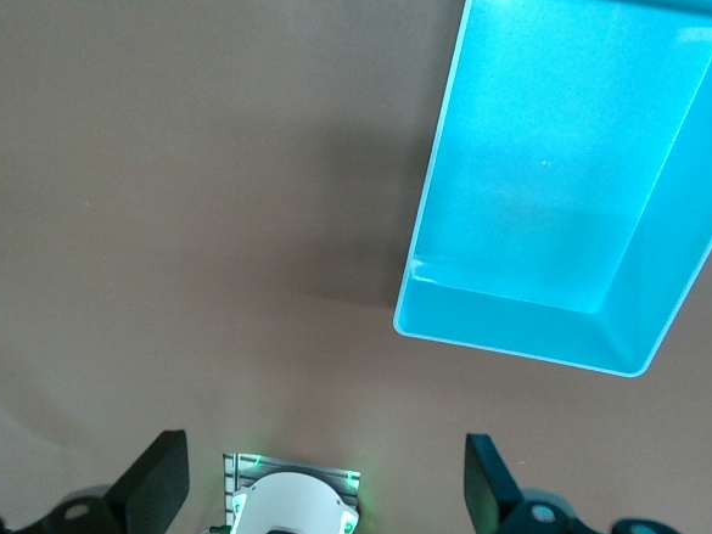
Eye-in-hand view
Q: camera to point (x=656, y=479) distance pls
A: 61.3 cm
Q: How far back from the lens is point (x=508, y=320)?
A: 48.2 cm
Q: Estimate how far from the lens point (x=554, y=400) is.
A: 57.5 cm
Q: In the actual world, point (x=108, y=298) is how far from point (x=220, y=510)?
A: 38.2 cm
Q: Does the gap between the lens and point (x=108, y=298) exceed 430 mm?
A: yep
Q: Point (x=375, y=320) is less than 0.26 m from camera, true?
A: nope
